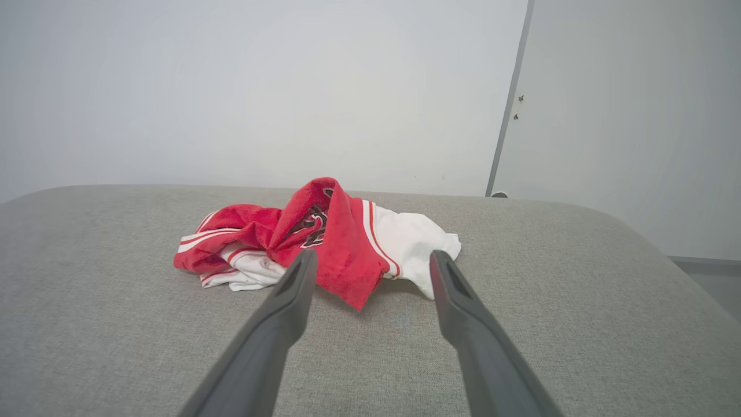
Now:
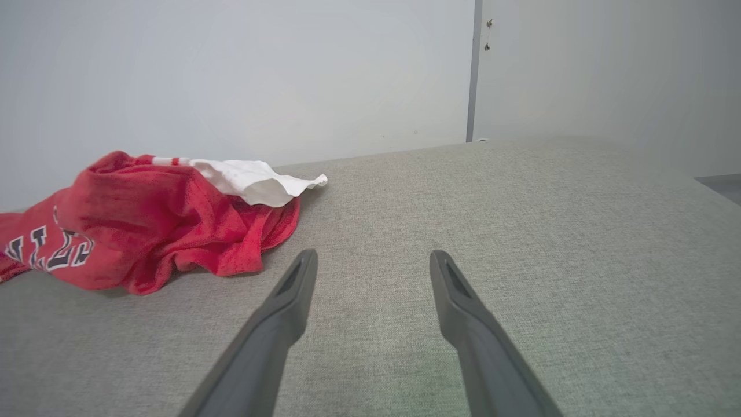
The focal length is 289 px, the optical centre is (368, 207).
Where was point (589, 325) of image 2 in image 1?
[553, 350]
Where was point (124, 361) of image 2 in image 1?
[225, 318]
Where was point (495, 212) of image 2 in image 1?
[500, 260]
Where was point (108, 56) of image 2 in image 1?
[202, 75]
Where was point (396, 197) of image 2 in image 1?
hidden
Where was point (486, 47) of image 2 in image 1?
[515, 117]
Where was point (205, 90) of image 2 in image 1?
[274, 115]
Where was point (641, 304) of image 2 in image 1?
[594, 343]
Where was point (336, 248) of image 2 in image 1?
hidden
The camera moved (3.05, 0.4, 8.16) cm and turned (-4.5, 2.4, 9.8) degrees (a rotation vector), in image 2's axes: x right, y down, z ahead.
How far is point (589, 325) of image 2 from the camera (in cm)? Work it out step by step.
In image 1: (553, 350)
Lens distortion: small
With the camera's turn undone = (553, 350) rotated by (4.5, -2.4, -9.8) degrees = (550, 289)
Shift in x = 550 - 589 = -39 px
Pixels from centre = 550 - 368 = 182 px
Depth = (focal length × move right - pixels from centre × move ahead) / shift = (289 × 3.05 - 182 × 8.16) / (-39) = (881.45 - 1485.12) / (-39) = -603.67 / (-39) = 15.5 cm
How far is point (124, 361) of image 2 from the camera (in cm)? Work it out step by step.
In image 1: (225, 318)
Lens distortion: too large to triangulate
Depth ≈ 16.8 cm
